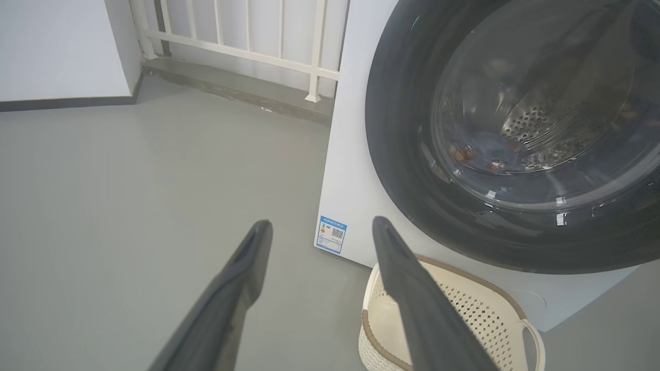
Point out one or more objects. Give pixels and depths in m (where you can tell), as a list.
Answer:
- white railing (247, 35): 1.103 m
- clothes (479, 149)
- dark skirting (62, 103)

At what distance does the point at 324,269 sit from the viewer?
60.7 cm

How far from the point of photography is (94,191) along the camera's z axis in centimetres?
72.5

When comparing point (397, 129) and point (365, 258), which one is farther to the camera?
point (365, 258)

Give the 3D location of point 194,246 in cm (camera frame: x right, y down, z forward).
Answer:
(-33.1, 16.5, 61.5)

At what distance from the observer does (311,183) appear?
0.880 m

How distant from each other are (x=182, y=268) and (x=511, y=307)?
67.5 cm

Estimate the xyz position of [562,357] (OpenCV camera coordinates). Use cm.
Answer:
(47.6, 36.5, 48.4)

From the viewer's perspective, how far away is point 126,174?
0.804 metres

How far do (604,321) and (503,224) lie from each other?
0.493 metres

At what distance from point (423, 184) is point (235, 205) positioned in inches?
21.80

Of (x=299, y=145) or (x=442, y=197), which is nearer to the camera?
(x=442, y=197)

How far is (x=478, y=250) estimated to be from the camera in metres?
0.421

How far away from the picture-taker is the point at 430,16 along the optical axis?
0.959 feet

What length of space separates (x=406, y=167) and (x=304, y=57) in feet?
2.957

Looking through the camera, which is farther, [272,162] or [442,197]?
[272,162]

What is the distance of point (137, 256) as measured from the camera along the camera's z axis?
573 mm

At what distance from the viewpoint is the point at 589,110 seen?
331 mm
